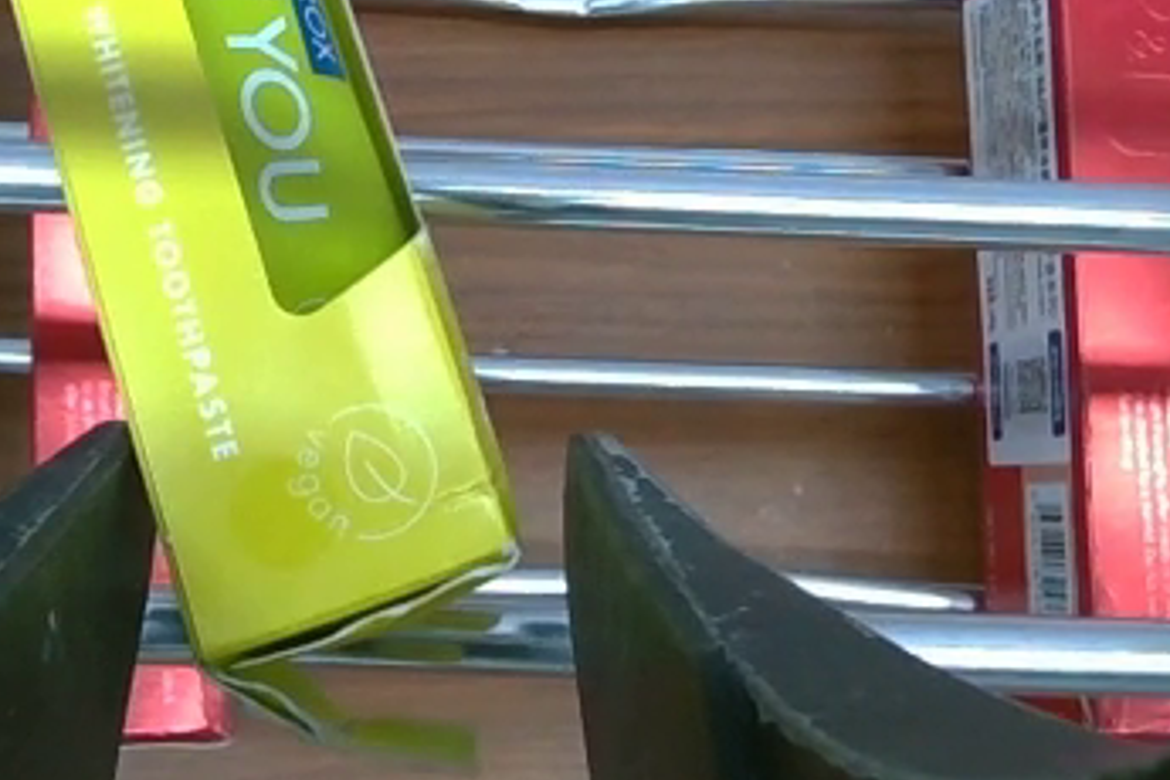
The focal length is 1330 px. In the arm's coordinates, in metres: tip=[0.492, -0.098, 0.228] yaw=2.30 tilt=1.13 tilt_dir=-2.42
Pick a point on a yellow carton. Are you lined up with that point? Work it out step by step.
Yellow carton: at (296, 374)
Spot straight below the gripper: (356, 459)
Offset right in the image ≈ -0.005 m
Offset up in the image ≈ 0.006 m
Image right, in the arm's axes = (cos(yaw), sin(yaw)) = (cos(2.30), sin(2.30)) = (-0.666, 0.746)
Image up, in the arm's axes = (-sin(yaw), cos(yaw)) = (-0.746, -0.666)
Move = offset right * image right + offset up * image up = -0.005 * (-0.666, 0.746) + 0.006 * (-0.746, -0.666) = (-0.001, -0.008) m
Goal = tip + move = (0.492, -0.098) + (-0.001, -0.008) = (0.491, -0.106) m
Length of the move = sqrt((-0.001)^2 + (-0.008)^2) = 0.008 m
Lined up (within 0.02 m)? 0.008 < 0.02, so yes
